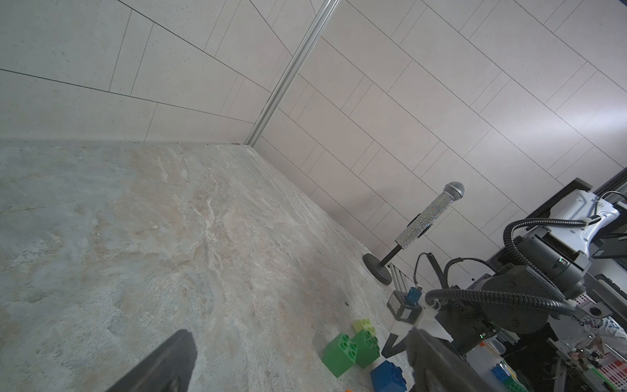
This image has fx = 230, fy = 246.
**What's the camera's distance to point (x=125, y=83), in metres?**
0.365 metres.

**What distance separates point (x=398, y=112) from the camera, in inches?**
30.7 inches.

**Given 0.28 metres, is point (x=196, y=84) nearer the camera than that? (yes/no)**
No.

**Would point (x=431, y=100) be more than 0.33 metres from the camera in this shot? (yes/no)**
Yes.

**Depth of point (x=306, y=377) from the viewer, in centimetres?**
28.8 centimetres.

